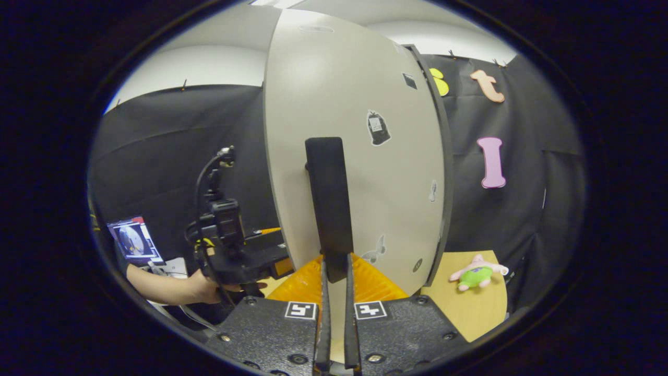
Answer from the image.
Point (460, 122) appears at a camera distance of 61.5 centimeters.
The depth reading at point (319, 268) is 12.7 centimeters.
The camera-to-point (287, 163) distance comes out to 13.4 centimeters.
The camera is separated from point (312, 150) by 11.5 centimeters.
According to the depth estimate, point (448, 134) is 28.3 centimeters from the camera.
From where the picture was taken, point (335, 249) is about 13.7 centimeters away.
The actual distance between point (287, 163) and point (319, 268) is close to 10.3 centimeters.
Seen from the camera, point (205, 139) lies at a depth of 91.6 centimeters.
